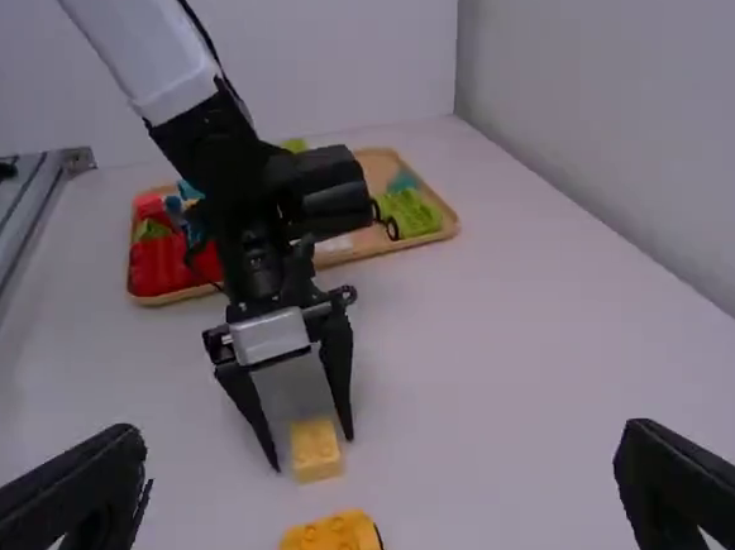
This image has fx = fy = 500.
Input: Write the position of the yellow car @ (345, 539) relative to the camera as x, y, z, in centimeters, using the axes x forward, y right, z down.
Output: (28.6, -2.0, 15.8)
